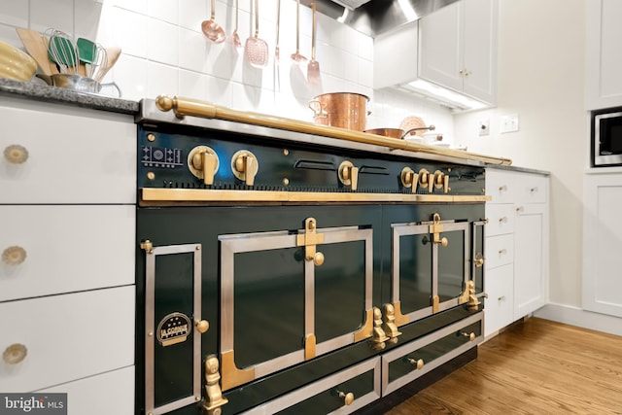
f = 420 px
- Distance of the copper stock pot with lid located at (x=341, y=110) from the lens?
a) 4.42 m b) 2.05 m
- b
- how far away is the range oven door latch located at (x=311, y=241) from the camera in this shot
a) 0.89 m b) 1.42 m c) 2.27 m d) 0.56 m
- b
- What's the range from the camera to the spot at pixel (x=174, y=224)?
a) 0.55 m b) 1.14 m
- b
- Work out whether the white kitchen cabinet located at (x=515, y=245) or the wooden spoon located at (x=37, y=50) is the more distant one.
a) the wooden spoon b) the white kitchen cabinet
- b
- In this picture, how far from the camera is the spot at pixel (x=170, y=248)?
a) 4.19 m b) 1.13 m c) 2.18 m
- b
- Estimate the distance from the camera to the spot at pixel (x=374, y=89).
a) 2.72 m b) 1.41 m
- a
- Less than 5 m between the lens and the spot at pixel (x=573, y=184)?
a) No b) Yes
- b
